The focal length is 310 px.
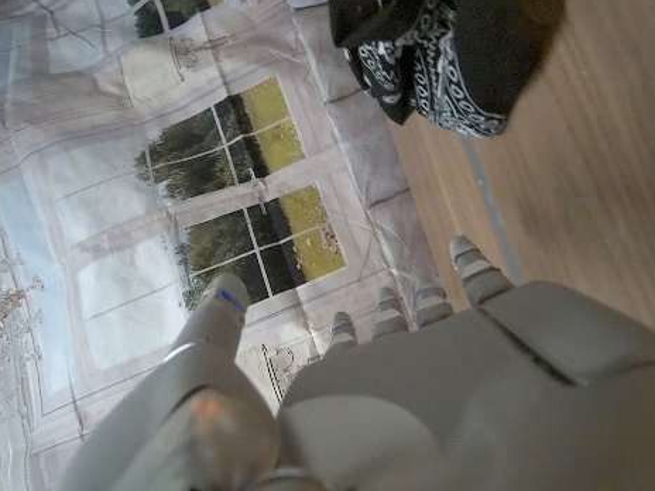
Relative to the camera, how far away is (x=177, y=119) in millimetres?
593

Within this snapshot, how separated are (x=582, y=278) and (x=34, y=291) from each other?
76.4cm

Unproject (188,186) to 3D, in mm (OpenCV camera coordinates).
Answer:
(-232, -90, 544)

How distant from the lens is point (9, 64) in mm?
649

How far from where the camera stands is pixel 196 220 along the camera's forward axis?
0.526 meters

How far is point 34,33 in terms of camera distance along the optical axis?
0.683 m

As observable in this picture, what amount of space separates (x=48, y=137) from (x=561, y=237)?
759 millimetres

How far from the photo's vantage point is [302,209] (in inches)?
21.07

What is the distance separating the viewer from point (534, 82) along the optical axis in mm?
160

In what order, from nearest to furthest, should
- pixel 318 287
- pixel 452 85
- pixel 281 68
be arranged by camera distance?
1. pixel 452 85
2. pixel 318 287
3. pixel 281 68

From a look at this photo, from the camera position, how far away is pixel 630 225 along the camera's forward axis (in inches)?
4.98

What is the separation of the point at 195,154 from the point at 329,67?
27.6 cm

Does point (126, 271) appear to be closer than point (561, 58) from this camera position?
No

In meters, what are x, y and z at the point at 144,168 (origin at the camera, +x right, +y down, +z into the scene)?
(-0.310, -0.120, 0.556)

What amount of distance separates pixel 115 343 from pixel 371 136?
517 mm

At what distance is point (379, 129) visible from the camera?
54.4 centimetres

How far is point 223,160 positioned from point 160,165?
107 mm

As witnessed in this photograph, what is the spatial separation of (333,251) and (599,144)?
1.306 ft

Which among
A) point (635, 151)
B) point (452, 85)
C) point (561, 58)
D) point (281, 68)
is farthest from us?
point (281, 68)

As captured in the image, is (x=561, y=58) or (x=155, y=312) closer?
(x=561, y=58)

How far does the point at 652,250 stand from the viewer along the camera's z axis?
0.391ft

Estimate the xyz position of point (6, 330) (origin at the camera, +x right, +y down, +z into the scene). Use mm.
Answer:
(-577, 143, 592)

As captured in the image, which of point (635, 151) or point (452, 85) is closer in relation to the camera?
point (635, 151)
